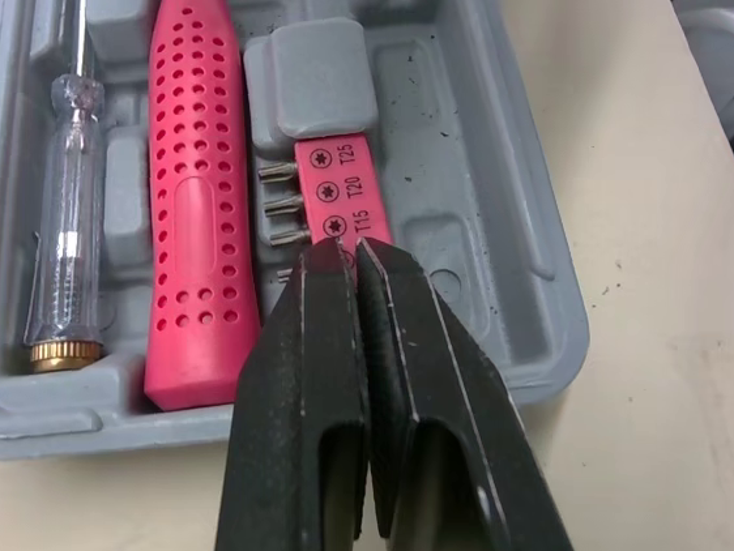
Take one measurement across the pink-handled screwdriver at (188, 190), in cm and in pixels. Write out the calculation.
Physical size ≈ 2.1 cm
Endpoints: (150, 190), (248, 191)
Size in pixels = √((248 − 150)² + (191 − 190)²) = 98 px
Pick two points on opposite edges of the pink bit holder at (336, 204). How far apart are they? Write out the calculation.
Physical size ≈ 1.7 cm
Endpoints: (305, 212), (380, 194)
Size in pixels = √((380 − 305)² + (212 − 194)²) = 77 px
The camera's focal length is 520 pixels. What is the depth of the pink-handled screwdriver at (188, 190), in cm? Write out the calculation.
Depth = focal length × physical size / size in pixels = 520 × 2.1 / 98 = 11.1 cm
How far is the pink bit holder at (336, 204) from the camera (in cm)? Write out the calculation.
Depth = focal length × physical size / size in pixels = 520 × 1.7 / 77 = 11.5 cm
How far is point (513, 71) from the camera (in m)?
0.12
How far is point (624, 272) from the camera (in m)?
0.12
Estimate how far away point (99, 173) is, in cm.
12.3
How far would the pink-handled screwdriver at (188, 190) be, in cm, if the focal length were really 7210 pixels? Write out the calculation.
Depth = focal length × physical size / size in pixels = 7210 × 2.1 / 98 = 154.5 cm
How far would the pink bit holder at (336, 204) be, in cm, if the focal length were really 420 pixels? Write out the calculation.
Depth = focal length × physical size / size in pixels = 420 × 1.7 / 77 = 9.3 cm
